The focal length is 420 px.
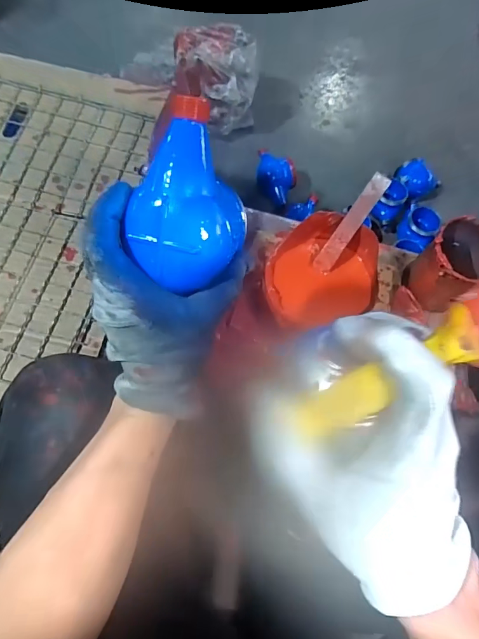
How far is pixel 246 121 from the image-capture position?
109.7cm

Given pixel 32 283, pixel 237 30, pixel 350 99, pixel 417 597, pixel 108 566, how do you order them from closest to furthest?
pixel 417 597 → pixel 108 566 → pixel 32 283 → pixel 237 30 → pixel 350 99

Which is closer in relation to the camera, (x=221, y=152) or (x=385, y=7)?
(x=221, y=152)

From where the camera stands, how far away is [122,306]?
0.279 m

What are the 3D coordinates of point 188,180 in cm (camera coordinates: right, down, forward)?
(-3.4, -9.1, 27.7)

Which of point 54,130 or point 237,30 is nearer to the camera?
point 54,130

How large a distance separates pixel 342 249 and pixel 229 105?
63.6 cm

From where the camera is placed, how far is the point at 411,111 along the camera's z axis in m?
1.315

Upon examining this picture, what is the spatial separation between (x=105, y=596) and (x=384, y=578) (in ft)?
0.618

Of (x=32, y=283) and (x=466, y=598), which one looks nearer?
(x=466, y=598)

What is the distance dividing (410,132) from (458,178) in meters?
0.203

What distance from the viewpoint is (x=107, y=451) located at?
0.298 m

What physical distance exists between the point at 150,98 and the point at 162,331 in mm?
562

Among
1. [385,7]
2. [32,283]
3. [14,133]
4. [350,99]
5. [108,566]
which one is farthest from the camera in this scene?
[385,7]

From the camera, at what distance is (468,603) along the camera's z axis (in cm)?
22.5

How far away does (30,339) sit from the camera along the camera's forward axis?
0.534 metres

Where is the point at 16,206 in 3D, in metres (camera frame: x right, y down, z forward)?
(-0.321, -0.164, 0.607)

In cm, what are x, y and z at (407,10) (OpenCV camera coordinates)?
(56.6, -104.0, 141.6)

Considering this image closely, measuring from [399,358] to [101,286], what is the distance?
7.77 inches

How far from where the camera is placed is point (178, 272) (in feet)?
0.946

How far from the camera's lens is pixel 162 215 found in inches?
10.63

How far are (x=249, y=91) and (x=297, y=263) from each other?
2.032 ft

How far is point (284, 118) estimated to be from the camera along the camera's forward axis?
3.745 feet
